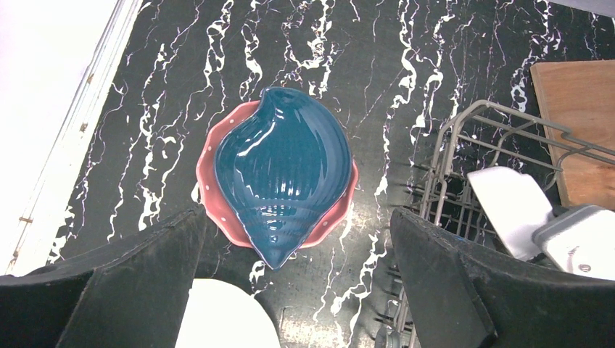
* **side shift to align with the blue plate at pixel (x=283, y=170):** Left by 19 mm
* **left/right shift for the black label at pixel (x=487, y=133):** Not in the image
